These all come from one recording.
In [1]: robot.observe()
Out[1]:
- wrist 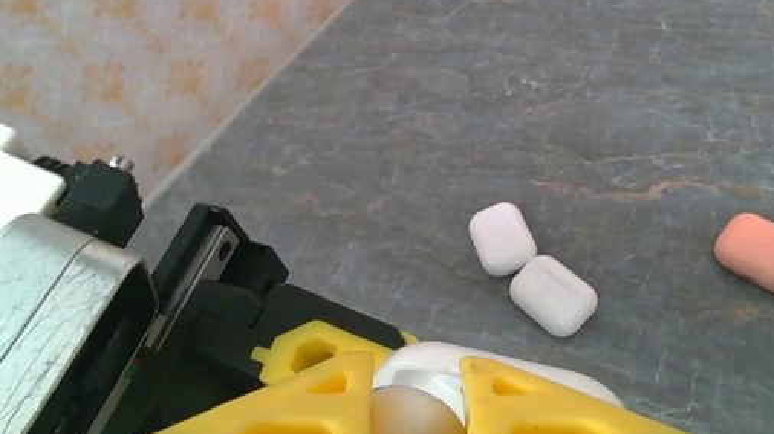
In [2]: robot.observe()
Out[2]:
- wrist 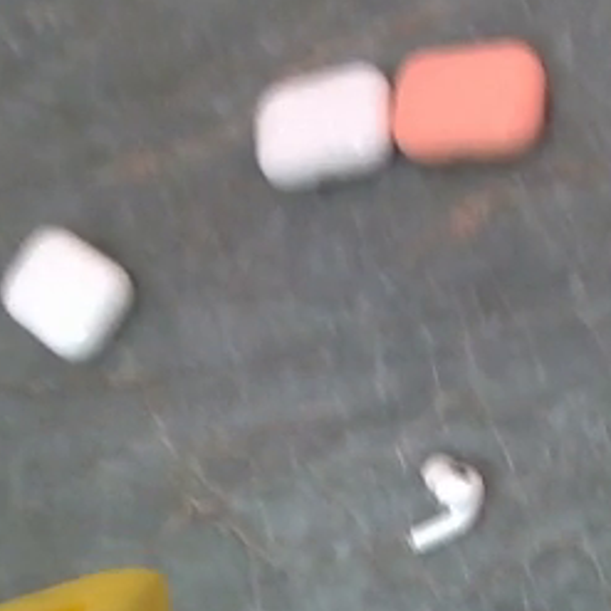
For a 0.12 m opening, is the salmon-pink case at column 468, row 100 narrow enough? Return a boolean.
True
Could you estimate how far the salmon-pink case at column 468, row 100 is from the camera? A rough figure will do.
0.37 m from the camera.
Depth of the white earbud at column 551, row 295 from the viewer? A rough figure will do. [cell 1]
0.43 m or so.
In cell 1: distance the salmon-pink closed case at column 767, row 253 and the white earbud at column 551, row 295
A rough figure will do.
It comes to 0.15 m.
